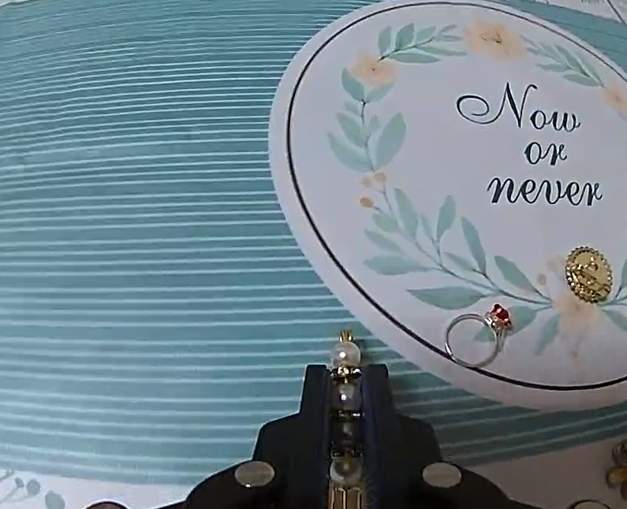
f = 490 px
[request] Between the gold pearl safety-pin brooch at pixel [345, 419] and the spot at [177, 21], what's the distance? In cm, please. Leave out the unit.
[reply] 18.4
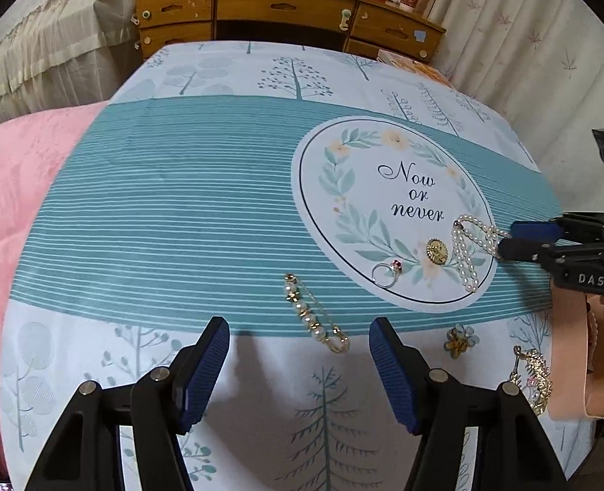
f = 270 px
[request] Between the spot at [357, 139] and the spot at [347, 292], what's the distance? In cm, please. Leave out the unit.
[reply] 14.7
